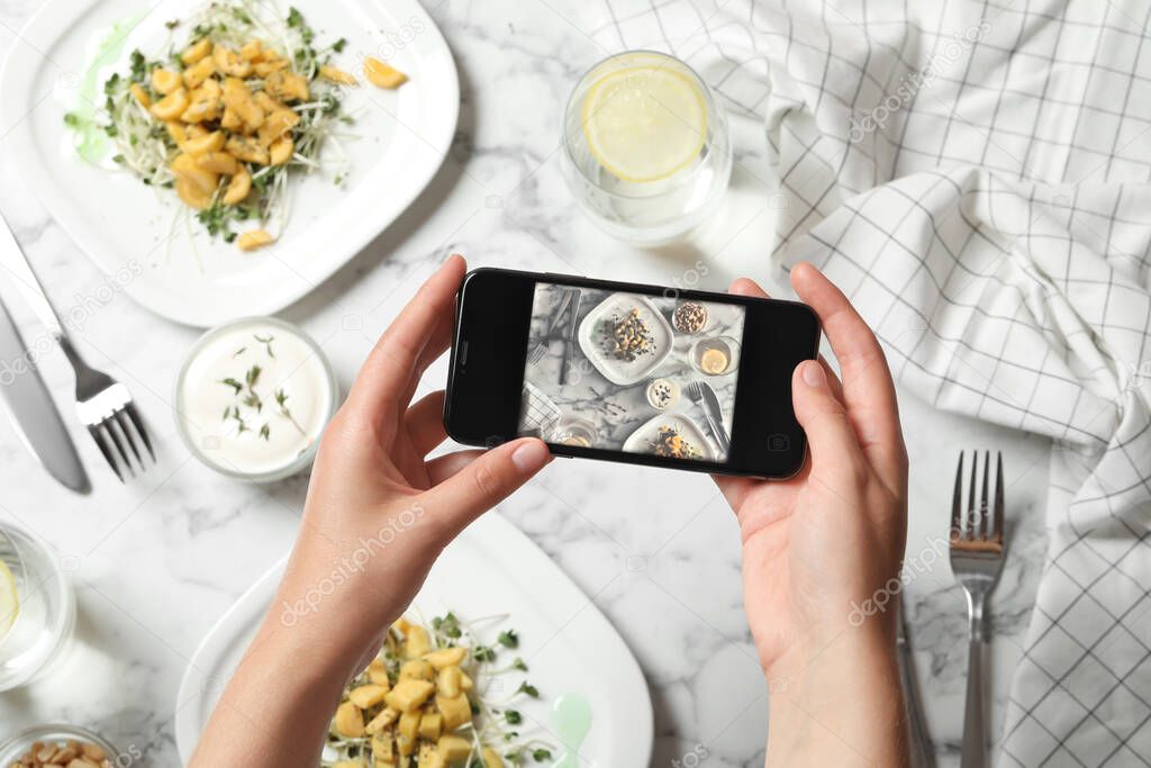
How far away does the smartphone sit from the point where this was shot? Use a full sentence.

By my estimate, the smartphone is 26.2 inches from the camera.

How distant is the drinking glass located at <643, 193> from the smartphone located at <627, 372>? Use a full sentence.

The smartphone located at <627, 372> and the drinking glass located at <643, 193> are 5.0 inches apart.

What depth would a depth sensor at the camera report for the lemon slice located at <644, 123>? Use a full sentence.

The depth at the lemon slice located at <644, 123> is 29.6 inches.

